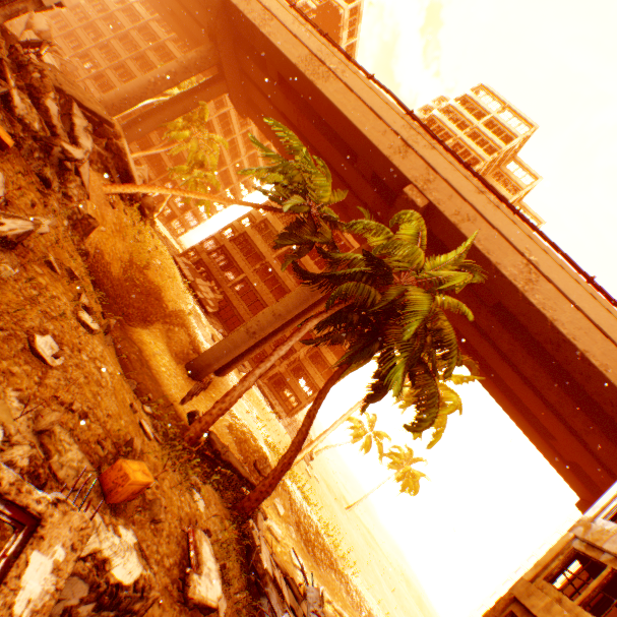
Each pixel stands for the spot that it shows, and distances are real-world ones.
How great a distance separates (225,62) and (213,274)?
20499mm

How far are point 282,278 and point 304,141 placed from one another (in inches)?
555

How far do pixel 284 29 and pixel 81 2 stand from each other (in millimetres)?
46650

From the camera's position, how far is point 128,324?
55.1ft

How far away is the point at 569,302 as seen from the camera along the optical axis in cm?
1719

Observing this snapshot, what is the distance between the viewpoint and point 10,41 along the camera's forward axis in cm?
1242

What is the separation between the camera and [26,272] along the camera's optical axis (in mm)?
5237

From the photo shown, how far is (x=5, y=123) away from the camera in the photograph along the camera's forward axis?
7.74 metres

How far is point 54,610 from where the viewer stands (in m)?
2.94

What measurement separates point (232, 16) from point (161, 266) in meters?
21.9

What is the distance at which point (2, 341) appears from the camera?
4.11 metres

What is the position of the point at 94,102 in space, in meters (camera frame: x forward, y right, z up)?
(15.84, -10.67, 10.27)

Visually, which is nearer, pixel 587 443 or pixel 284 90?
pixel 587 443

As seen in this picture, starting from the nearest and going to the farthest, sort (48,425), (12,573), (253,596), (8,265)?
(12,573) < (48,425) < (8,265) < (253,596)

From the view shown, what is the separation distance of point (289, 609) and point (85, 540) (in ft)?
24.8

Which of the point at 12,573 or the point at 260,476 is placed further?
the point at 260,476

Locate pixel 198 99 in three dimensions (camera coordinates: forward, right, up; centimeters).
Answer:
(3124, -1074, 2047)

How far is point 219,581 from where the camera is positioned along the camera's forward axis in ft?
18.2

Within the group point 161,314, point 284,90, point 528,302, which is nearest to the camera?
point 528,302

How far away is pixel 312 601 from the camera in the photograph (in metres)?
6.51

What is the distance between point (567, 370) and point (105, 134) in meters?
28.9

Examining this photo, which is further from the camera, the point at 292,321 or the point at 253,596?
the point at 292,321

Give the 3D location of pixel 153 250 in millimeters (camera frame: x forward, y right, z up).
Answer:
(20724, -9948, 3750)
